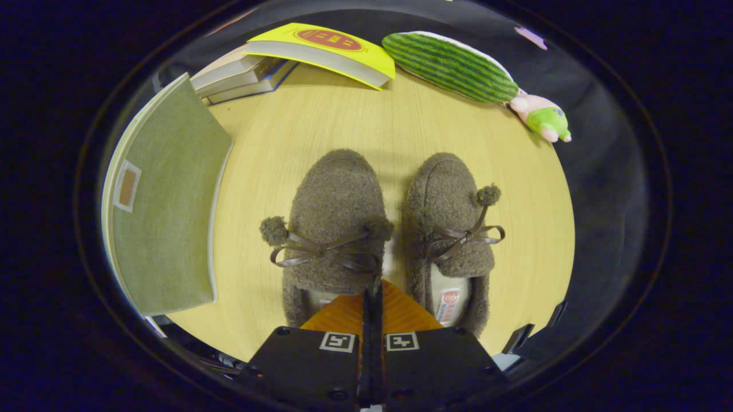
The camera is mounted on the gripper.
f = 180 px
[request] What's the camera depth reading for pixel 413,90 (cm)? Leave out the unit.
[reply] 26.3
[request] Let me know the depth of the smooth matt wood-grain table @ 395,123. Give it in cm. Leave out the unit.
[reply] 23.3
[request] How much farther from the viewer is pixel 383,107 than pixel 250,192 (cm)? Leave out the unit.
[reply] 5.5
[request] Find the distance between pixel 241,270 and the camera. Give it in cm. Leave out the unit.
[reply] 16.0
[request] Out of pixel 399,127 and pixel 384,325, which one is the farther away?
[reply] pixel 399,127
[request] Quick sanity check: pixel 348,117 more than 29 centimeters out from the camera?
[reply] Nope.
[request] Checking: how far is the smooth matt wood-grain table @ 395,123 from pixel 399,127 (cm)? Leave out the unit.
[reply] 1.1
